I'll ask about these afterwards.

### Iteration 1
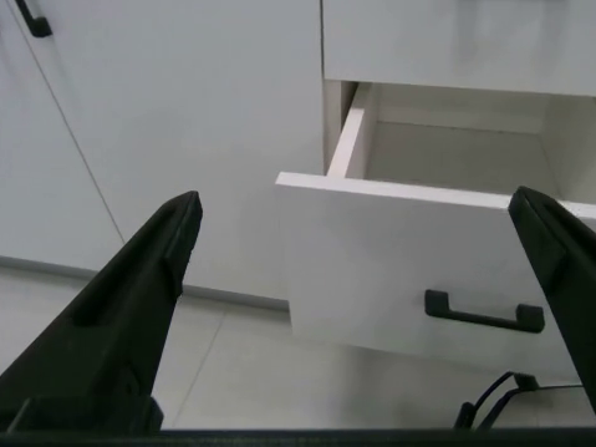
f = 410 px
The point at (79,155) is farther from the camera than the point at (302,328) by 0.214 metres.

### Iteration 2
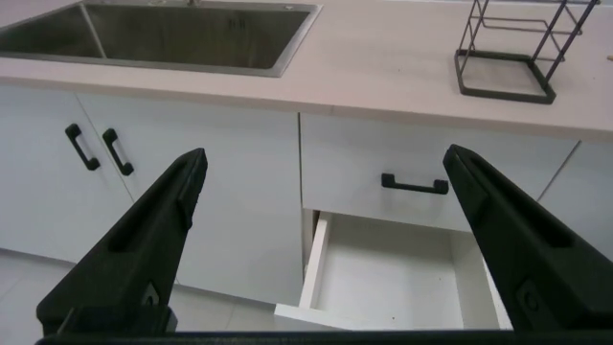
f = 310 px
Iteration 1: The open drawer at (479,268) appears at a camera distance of 0.325 metres.
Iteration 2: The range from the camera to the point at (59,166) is 0.660 metres.

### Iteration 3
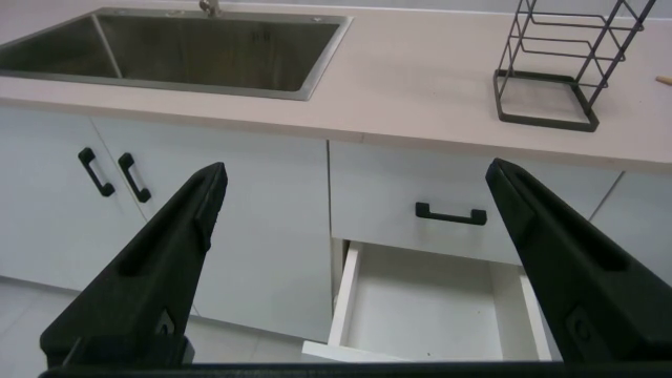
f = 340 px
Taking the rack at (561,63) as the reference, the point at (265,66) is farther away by 0.241 metres.
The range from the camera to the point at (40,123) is 0.565 metres.
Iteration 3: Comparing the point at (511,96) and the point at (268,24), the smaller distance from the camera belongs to the point at (511,96).
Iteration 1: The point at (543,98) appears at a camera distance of 0.634 metres.
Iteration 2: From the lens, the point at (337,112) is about 0.428 metres away.
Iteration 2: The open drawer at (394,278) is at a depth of 0.678 metres.
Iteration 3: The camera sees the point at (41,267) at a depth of 0.936 metres.
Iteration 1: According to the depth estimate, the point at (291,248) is 0.360 metres from the camera.
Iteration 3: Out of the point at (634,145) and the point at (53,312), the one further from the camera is the point at (53,312).
